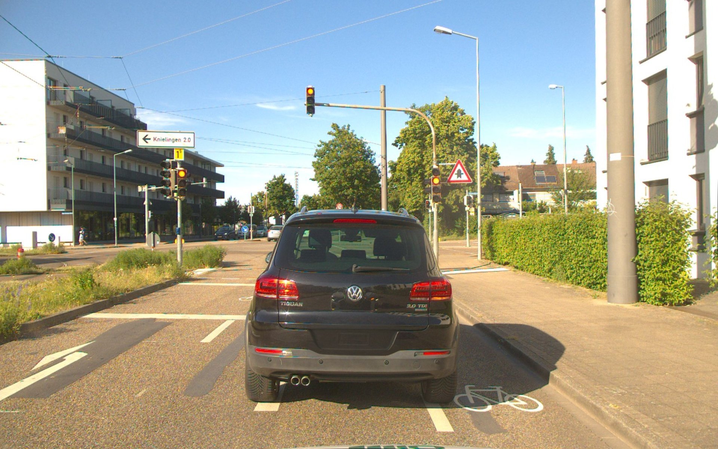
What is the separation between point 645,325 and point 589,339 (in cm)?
144

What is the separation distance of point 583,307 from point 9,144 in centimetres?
5861

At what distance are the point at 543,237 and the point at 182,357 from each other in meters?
11.2

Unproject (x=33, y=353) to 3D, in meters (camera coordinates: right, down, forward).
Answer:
(-3.87, 1.48, 7.06)

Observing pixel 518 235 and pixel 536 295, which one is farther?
pixel 518 235

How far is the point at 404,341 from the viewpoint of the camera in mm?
4583

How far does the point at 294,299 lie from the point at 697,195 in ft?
46.1

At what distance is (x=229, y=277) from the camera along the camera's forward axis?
57.6 feet

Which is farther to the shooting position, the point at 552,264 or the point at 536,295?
the point at 552,264

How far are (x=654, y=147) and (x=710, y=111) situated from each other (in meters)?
3.02

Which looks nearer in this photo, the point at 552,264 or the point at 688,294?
the point at 688,294

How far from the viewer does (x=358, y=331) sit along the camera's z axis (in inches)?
181

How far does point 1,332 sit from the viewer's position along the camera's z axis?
775cm

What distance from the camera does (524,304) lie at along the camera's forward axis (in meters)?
11.0

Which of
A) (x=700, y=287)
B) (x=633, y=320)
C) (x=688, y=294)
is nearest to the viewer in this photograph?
(x=633, y=320)

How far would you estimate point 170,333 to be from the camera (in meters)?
8.52

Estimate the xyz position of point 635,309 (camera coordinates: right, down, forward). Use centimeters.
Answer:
(443, 139, 990)

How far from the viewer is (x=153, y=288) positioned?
13787 mm

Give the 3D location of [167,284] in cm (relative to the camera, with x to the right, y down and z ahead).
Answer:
(-488, 149, 1495)

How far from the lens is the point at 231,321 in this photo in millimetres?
9570

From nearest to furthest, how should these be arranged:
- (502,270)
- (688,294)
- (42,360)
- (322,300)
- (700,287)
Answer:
(322,300), (42,360), (688,294), (700,287), (502,270)

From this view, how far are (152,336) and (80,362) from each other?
170 centimetres

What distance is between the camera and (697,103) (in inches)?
606
